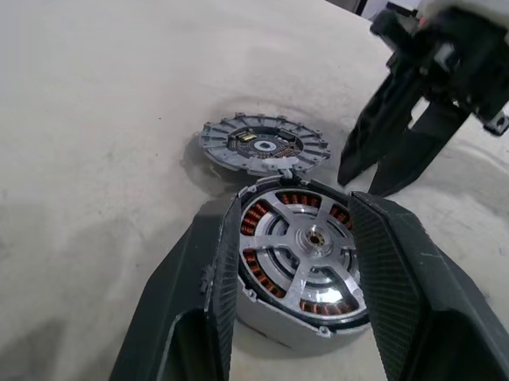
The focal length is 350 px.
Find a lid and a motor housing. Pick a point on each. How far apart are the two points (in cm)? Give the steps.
Lid: at (263, 144), depth ≈ 24.1 cm
Motor housing: at (302, 264), depth ≈ 15.9 cm
Gap across the image ≈ 6.6 cm
Depth gap = 24.1 - 15.9 = 8.2 cm
Total distance = √(gap across the image² + depth gap²) = √(6.6² + 8.2²) = 10.5 cm
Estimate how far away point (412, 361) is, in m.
0.066
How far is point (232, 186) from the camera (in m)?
0.229
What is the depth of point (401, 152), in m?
0.199
